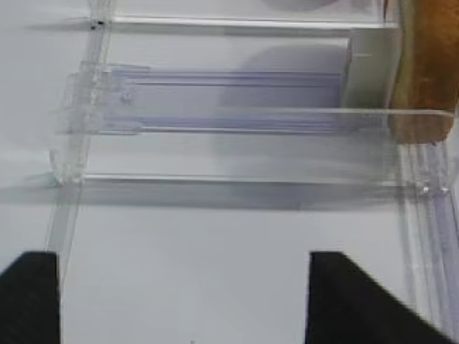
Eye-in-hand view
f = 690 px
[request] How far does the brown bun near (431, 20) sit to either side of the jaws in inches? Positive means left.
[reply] -3.6
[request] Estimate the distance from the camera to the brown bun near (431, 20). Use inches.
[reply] 9.9
